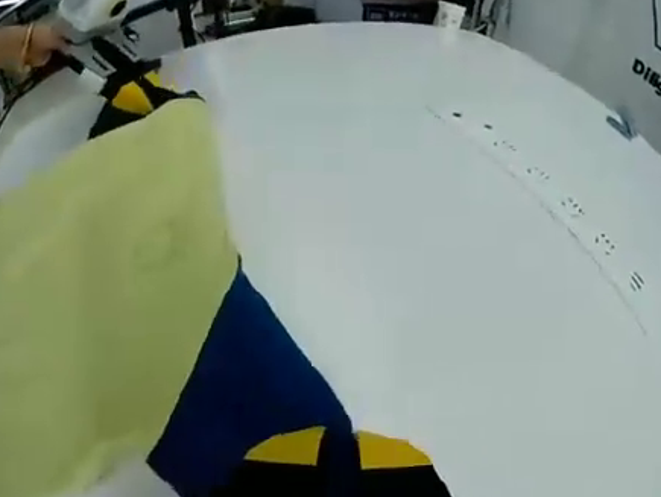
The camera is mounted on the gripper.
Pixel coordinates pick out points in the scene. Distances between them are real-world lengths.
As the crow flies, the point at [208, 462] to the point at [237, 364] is 1.7 in.
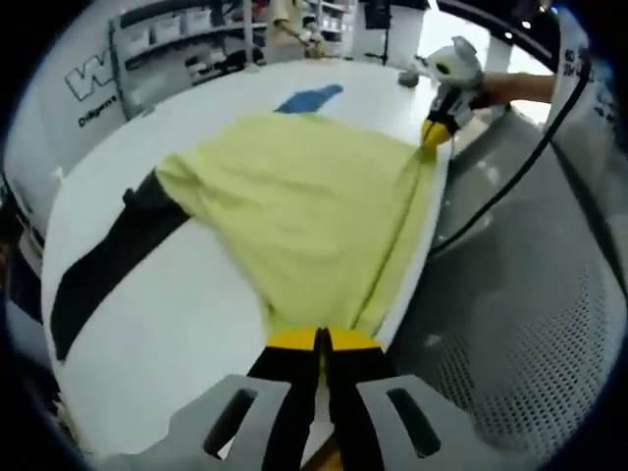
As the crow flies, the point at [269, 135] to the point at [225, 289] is 9.9 in.
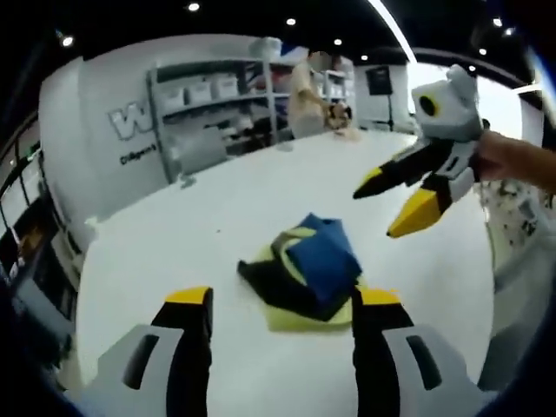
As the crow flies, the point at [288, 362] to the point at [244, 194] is 19.8 in.
